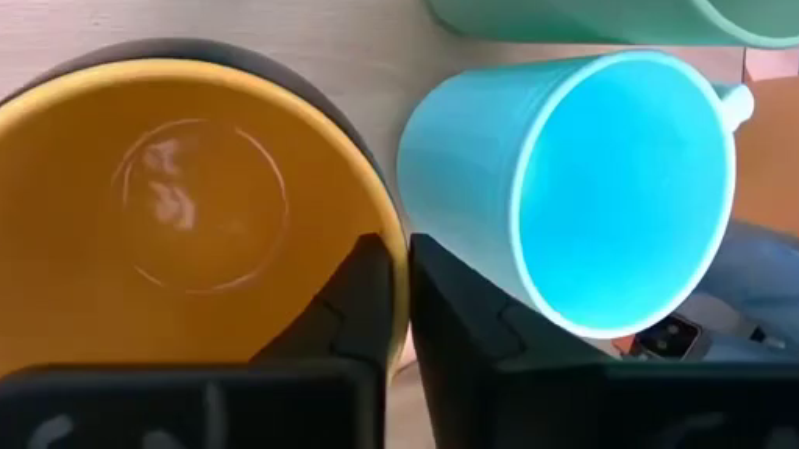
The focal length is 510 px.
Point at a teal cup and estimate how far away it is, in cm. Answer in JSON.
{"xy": [568, 158], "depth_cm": 21.3}
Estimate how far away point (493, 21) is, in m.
0.176
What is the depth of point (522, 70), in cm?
16.9
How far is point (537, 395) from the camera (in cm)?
4.6
